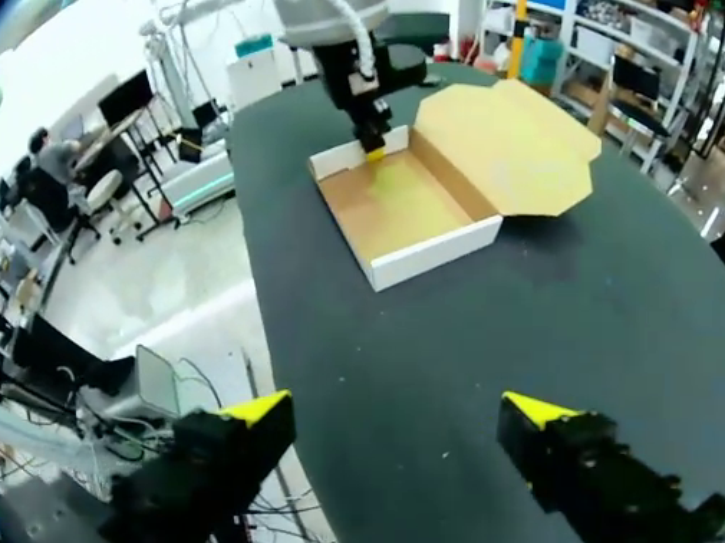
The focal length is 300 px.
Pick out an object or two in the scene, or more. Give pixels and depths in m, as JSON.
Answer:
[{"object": "box", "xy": [408, 209], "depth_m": 0.343}]

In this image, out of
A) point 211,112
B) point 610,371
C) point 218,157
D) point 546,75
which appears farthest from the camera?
point 546,75

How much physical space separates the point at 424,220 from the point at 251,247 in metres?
0.204

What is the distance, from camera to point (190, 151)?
1.416 meters

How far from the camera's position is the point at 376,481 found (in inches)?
7.27

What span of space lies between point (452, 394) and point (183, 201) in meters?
1.791

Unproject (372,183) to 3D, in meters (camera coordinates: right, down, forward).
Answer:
(0.012, -0.114, 0.377)

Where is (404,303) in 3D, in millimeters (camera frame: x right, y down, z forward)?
(38, 30, 274)

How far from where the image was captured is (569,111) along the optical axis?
189.6cm

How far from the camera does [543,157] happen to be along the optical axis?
0.286 meters

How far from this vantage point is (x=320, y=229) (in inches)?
13.56

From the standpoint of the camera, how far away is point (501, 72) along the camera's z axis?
7.351 ft

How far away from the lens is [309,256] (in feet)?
1.055

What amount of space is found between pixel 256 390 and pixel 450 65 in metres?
1.253

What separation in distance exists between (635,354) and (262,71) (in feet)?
10.154

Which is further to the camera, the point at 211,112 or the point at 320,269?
the point at 211,112

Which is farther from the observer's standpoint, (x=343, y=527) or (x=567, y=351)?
(x=567, y=351)

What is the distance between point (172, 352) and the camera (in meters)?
1.098
